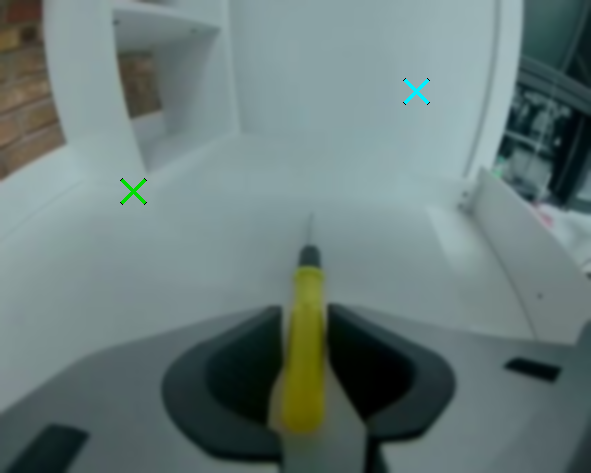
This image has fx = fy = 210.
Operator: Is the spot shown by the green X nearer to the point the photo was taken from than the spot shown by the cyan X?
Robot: Yes.
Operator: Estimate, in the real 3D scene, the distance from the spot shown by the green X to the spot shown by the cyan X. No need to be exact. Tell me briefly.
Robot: Roughly 31 inches in a straight line.
